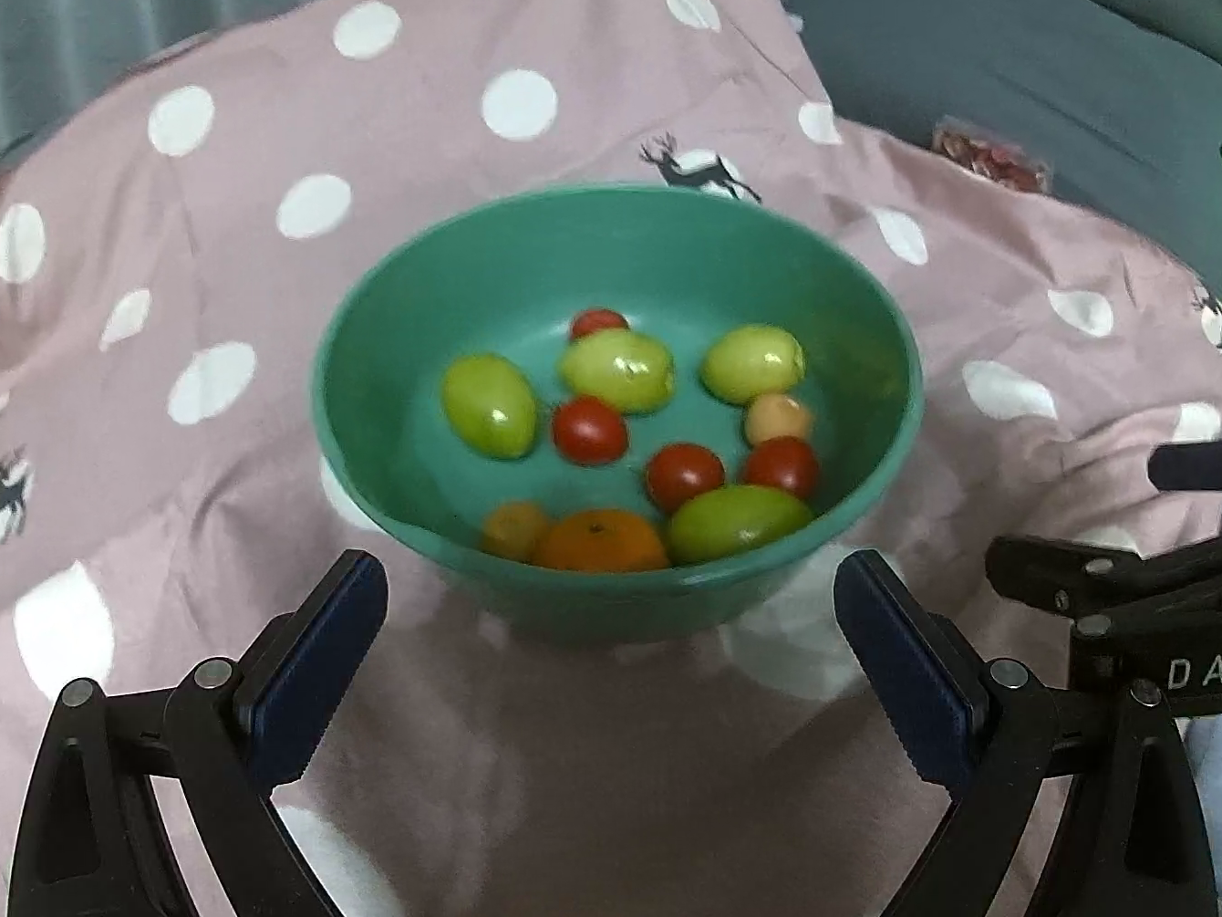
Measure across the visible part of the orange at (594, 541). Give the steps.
True span ≈ 3.8 cm
Edges: (540, 541), (661, 541)
Span in pixels = 661 − 540 = 121 px
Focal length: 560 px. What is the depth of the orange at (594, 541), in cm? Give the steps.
Distance = focal length × true span ÷ span in pixels = 560 × 3.8 ÷ 121 = 17.6 cm
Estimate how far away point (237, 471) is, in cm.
19.1
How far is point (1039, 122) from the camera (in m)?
0.39
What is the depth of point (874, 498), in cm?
12.6
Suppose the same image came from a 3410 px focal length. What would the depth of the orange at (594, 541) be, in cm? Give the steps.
Distance = focal length × true span ÷ span in pixels = 3410 × 3.8 ÷ 121 = 107.1 cm
